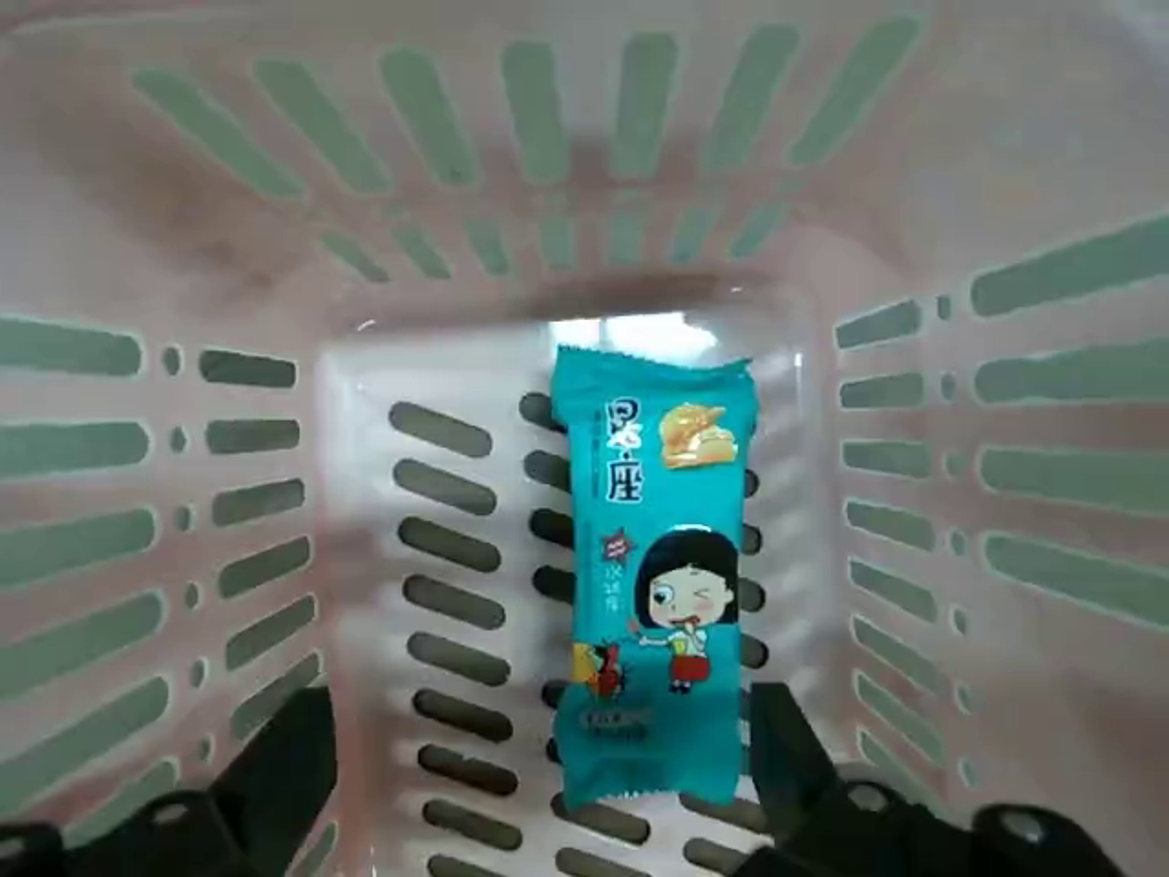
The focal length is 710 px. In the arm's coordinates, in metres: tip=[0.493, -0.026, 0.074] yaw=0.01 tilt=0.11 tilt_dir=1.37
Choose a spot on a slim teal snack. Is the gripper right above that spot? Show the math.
Slim teal snack: at (652, 576)
Where the gripper would land: (555, 613)
Offset right in the image ≈ 0.027 m
Offset up in the image ≈ 0.019 m
Image right, in the arm's axes = (cos(yaw), sin(yaw)) = (cos(0.01), sin(0.01)) = (1.000, 0.010)
Image up, in the arm's axes = (-sin(yaw), cos(yaw)) = (-0.010, 1.000)
Move = offset right × image right + offset up × image up = 0.027 × (1.000, 0.010) + 0.019 × (-0.010, 1.000) = (0.027, 0.019) m
New position = tip + move = (0.493, -0.026) + (0.027, 0.019) = (0.520, -0.007) m
Distance to move = √(0.027² + 0.019²) = 0.033 m
Lined up (within 0.02 m)? 0.033 ≥ 0.02, so no
